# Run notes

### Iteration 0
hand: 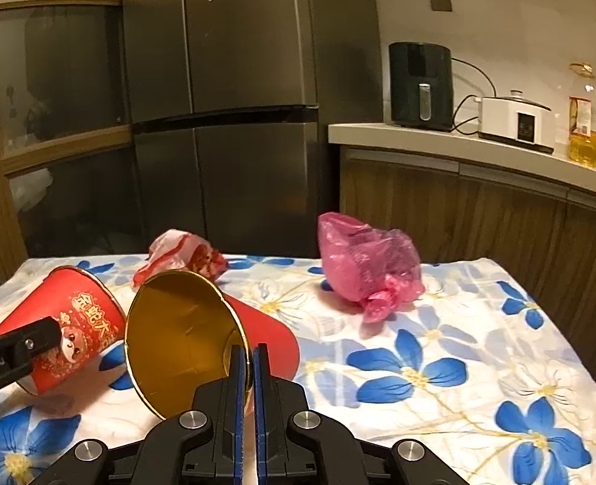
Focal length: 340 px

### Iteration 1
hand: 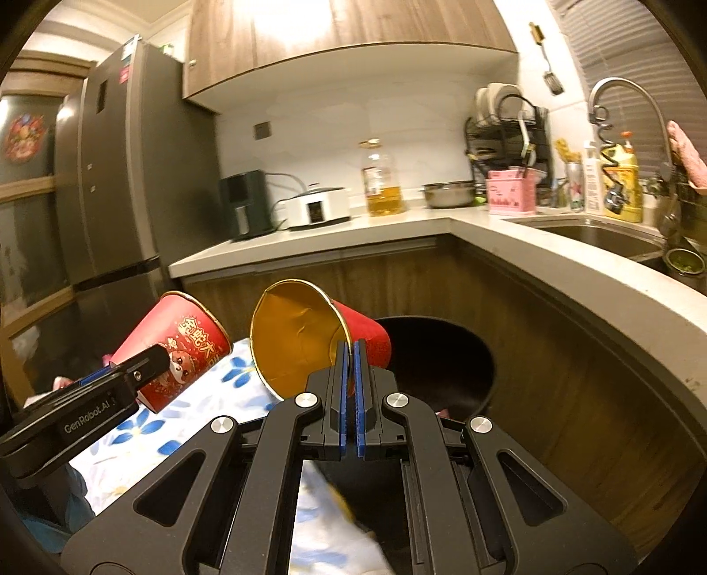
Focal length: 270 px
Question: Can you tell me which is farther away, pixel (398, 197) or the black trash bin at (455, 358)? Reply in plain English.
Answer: Pixel (398, 197), I'd say.

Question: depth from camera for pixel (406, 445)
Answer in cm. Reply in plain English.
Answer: Looks like 6.5 centimetres.

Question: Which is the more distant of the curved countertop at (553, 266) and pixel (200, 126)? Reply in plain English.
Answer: It would be pixel (200, 126).

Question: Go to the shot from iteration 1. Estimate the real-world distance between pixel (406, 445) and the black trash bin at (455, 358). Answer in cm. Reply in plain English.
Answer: It comes to 30.5 centimetres.

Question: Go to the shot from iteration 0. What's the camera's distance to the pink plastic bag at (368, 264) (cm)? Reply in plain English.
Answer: Approximately 30.0 centimetres.

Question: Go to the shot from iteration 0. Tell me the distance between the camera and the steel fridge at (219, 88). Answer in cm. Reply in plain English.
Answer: About 82.2 centimetres.

